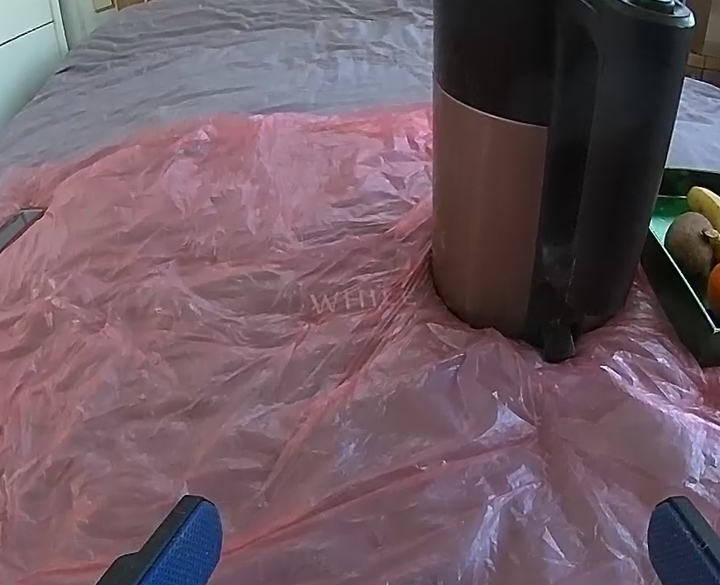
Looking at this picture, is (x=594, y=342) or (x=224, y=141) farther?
(x=224, y=141)

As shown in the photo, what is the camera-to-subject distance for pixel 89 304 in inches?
14.16

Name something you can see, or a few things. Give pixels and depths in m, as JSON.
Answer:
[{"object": "pink plastic sheet", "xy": [180, 334], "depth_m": 0.324}]

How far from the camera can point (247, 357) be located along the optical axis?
0.306 m

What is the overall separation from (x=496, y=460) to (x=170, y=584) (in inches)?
7.31

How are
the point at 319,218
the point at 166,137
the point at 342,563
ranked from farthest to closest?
the point at 166,137
the point at 319,218
the point at 342,563

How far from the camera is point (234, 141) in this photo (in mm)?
505

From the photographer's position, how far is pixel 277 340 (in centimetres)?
31.5

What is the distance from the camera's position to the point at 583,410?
0.238m

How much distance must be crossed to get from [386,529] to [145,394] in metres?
0.170

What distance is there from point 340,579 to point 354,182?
0.320 meters

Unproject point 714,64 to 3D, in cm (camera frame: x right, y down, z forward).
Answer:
(121.4, -87.3, 136.6)

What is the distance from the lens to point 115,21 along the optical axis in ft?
4.255

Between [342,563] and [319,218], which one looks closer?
[342,563]

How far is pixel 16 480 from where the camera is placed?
248 millimetres

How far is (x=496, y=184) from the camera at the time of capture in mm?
255

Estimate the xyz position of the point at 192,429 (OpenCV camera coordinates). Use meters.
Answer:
(-0.095, 0.073, 0.267)

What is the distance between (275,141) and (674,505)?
484 mm
